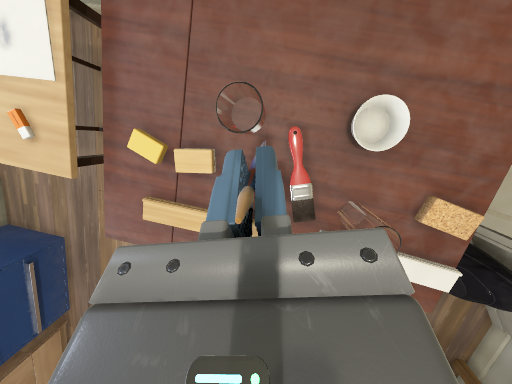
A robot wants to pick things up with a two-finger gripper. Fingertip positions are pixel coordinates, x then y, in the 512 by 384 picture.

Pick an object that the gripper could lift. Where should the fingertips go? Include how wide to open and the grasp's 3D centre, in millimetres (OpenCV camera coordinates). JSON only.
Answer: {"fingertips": [[285, 183], [315, 183]], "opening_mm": 69, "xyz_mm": [105, -20, 475]}

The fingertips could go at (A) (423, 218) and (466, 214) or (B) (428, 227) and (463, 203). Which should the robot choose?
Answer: B

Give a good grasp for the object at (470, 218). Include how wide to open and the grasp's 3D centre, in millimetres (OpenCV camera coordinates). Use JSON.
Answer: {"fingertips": [[434, 231], [456, 200]], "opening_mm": 83, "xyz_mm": [430, 55, 457]}

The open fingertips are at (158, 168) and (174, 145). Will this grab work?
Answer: No

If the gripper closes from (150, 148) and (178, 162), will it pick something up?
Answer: No

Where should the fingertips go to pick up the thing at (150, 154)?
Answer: [[148, 161], [159, 134]]

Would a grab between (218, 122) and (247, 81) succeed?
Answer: Yes

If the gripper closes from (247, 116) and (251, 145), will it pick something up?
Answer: Yes

